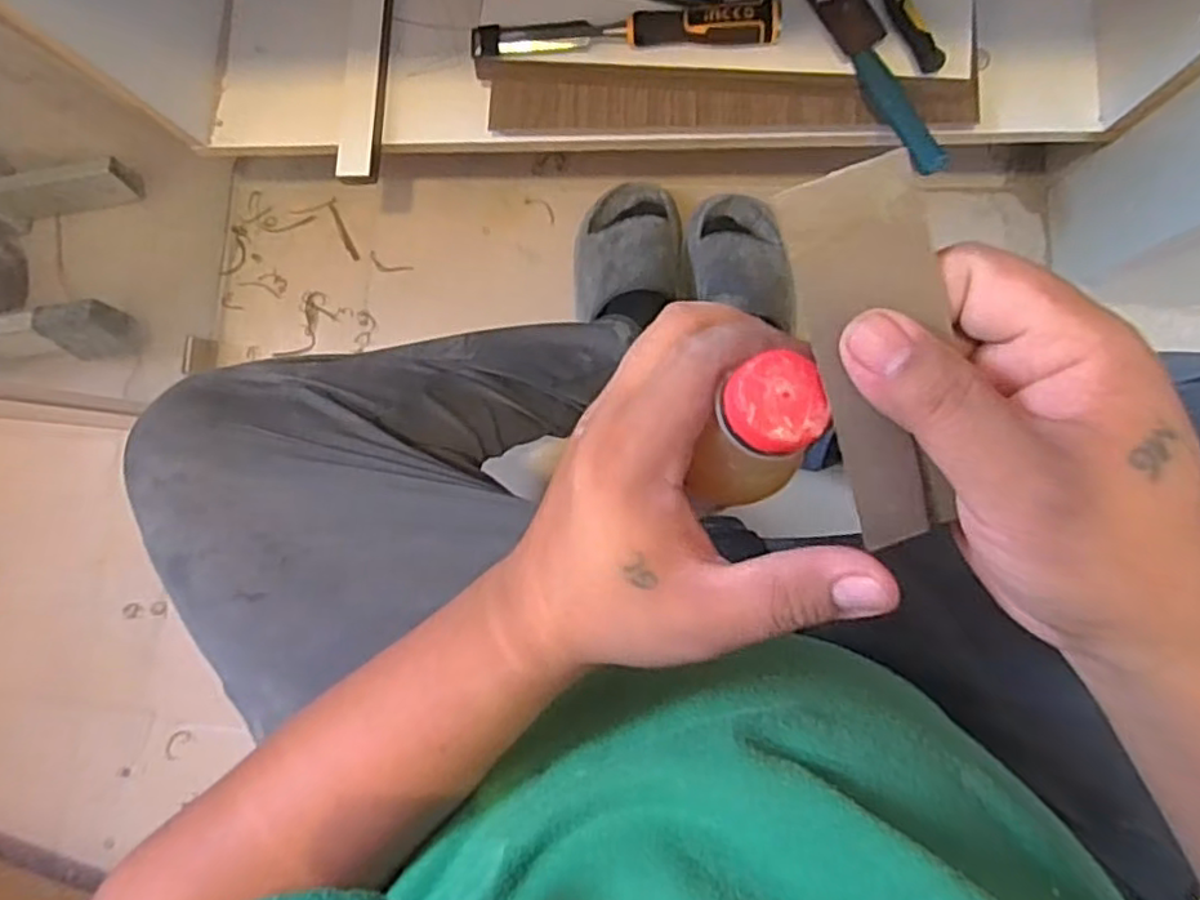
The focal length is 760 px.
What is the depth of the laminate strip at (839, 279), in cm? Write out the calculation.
Endpoints: (836, 170), (919, 536)
Real span ≈ 11.0 cm
Span in pixels = √((919 − 836)² + (536 − 170)²) = 375 px
Distance from the camera = focal length × real span ÷ span in pixels = 760 × 11.0 ÷ 375 = 22.3 cm
